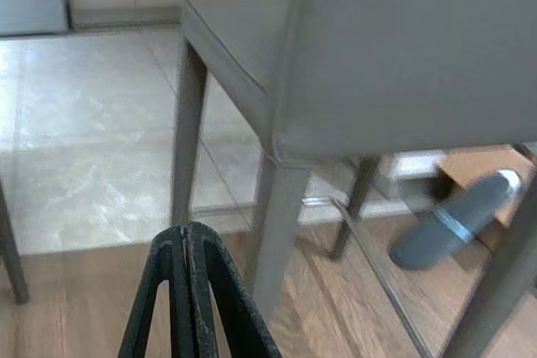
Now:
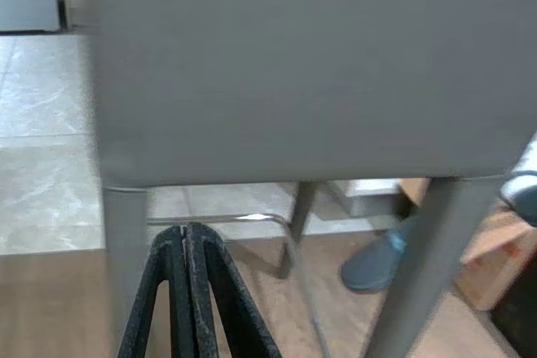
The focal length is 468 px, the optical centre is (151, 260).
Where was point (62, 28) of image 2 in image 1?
[69, 30]
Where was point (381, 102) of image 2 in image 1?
[536, 74]
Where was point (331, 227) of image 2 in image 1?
[373, 211]
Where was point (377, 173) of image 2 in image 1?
[517, 141]
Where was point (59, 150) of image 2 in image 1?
[92, 148]
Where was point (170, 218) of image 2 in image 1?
[215, 208]
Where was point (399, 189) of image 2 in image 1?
[438, 171]
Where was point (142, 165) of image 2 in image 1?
[316, 141]
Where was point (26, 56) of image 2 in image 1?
[38, 58]
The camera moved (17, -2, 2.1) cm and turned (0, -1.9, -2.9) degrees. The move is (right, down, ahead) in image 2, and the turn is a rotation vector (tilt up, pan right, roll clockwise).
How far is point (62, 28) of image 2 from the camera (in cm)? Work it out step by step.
In image 1: (69, 30)
Lens distortion: small
Without the rotation = (69, 30) rotated by (0, 1.9, 2.9) degrees = (97, 28)
Disparity in x = 97 − 62 = 35 px
Pixels from centre = 97 − 151 = -54 px
Depth = (focal length × move right − pixels from centre × move ahead) / disparity = (468 × 17 − (-54) × 2.1) / 35 = (7956 − (-113.4)) / 35 = 8069.4 / 35 = 230.6 cm
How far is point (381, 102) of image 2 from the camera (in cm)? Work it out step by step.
In image 1: (536, 74)
Lens distortion: too large to triangulate
Depth ≈ 36.0 cm
